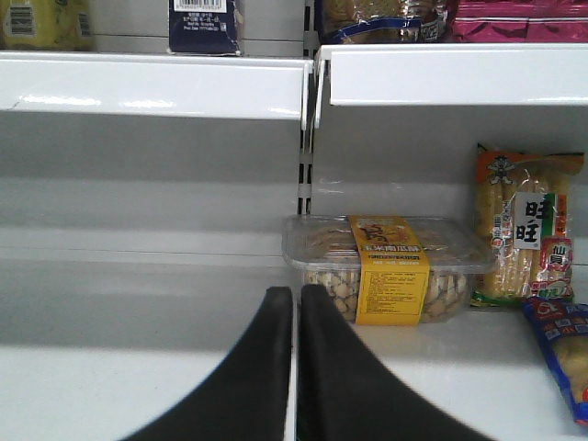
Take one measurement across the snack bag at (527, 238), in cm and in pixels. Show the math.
Real size ≈ 17.8 cm
Edges: (525, 297), (530, 154)
Apparent size = √((530 - 525)² + (297 - 154)²) = 143 px
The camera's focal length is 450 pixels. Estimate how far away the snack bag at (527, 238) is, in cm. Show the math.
Depth = focal length × real size / apparent size = 450 × 17.8 / 143 = 56.0 cm
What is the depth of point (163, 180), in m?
0.636
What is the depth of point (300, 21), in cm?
56.7
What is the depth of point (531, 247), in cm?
56.0
